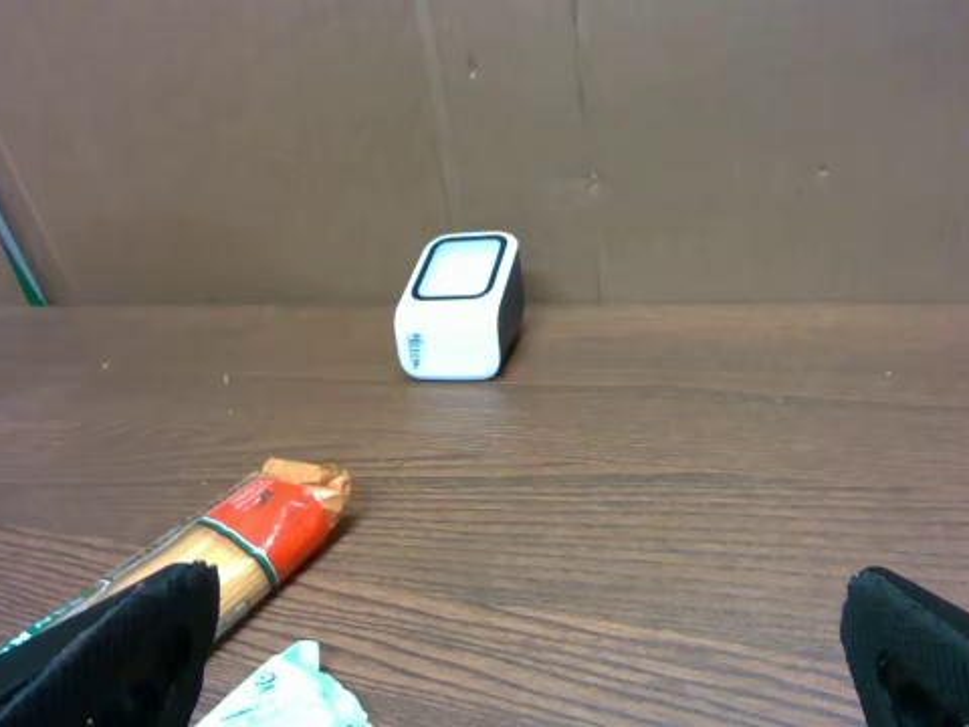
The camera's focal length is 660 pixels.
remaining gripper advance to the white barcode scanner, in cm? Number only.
41.5
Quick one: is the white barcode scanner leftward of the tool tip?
yes
